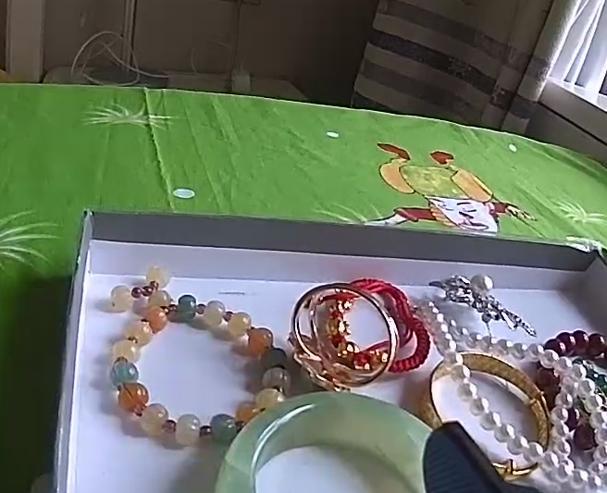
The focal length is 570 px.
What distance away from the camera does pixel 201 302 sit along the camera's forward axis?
22.4 centimetres

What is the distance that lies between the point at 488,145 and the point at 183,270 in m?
0.409

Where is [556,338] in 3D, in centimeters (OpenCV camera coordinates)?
(12.8, 4.3, 26.3)

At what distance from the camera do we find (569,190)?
0.508 meters

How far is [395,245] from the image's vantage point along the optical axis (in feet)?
0.900

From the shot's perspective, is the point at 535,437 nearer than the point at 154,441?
No

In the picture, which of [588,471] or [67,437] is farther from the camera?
[588,471]

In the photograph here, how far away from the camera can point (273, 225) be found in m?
0.252

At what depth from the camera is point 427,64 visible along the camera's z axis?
92.2 centimetres

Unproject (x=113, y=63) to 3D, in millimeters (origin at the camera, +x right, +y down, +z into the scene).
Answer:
(-354, -358, 1016)

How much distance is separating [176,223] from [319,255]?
0.068m

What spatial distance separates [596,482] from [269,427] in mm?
130

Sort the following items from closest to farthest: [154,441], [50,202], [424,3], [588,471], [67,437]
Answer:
[67,437], [154,441], [588,471], [50,202], [424,3]

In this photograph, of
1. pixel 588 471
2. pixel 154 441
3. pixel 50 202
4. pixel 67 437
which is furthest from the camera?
pixel 50 202

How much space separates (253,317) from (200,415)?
0.059 meters

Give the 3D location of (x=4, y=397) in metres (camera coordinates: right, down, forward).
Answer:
(-0.100, 0.052, 0.170)

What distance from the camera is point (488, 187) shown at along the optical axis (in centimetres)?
45.2

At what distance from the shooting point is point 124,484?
0.153 m

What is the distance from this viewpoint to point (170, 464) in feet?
0.538

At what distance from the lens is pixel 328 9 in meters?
1.163

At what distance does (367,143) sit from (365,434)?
0.326 metres

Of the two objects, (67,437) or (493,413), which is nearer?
(67,437)

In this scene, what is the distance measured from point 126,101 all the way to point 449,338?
0.342 m
